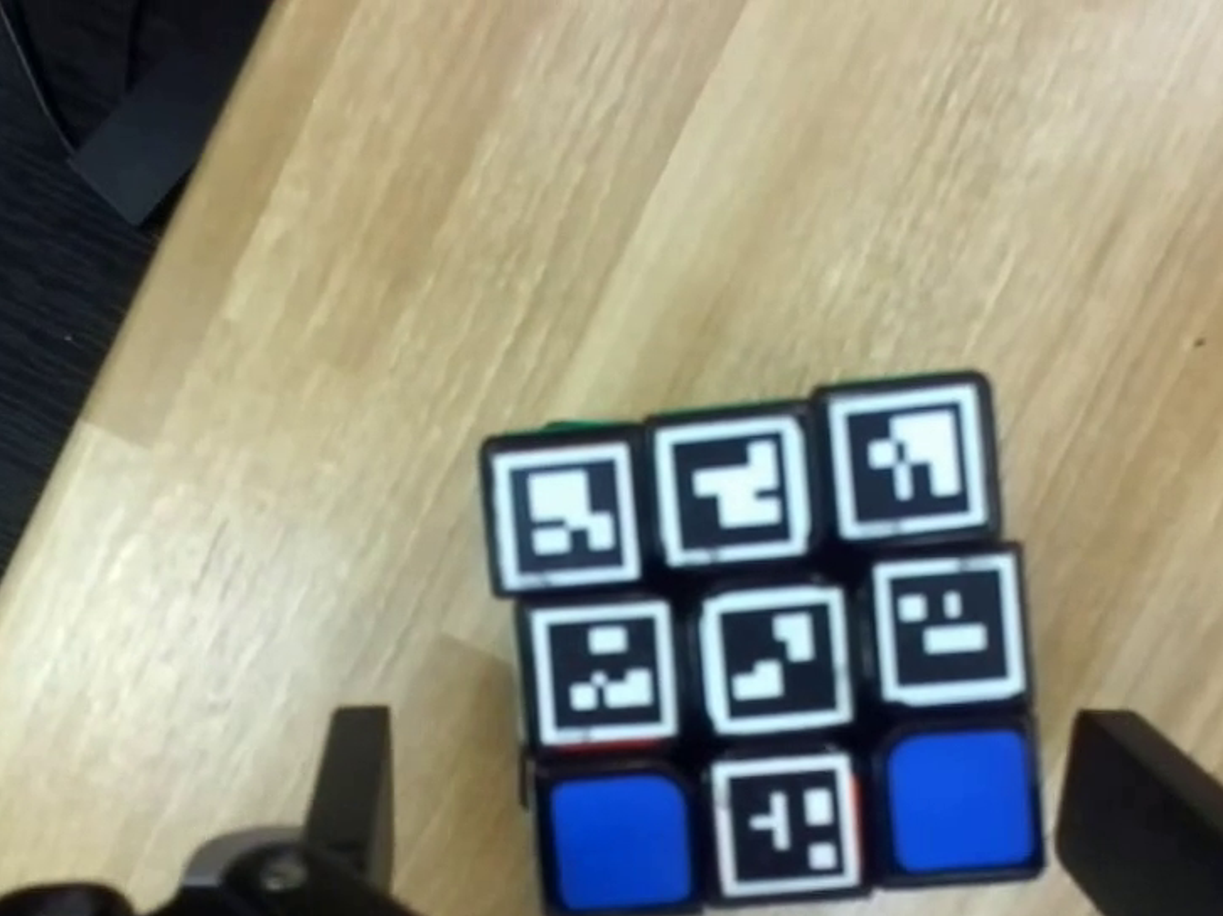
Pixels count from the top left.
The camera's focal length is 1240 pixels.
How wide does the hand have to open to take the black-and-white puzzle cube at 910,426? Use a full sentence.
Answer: From the image, the width of the black-and-white puzzle cube at 910,426 is estimated at 17 mm.
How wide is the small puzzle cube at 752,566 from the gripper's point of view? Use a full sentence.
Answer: The breadth of the small puzzle cube at 752,566 is about 54 mm.
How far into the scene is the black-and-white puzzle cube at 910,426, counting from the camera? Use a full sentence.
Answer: From the viewpoint of this photo, the black-and-white puzzle cube at 910,426 is 129 mm away.
